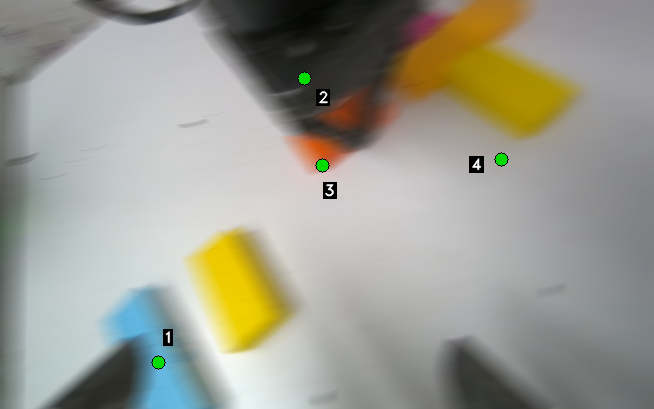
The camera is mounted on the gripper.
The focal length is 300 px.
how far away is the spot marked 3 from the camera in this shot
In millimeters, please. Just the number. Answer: 200
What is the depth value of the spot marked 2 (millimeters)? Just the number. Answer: 101
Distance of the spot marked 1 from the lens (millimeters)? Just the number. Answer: 163
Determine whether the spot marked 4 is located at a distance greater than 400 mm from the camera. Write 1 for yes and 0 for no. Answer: 0
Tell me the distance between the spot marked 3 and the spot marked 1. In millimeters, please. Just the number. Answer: 144
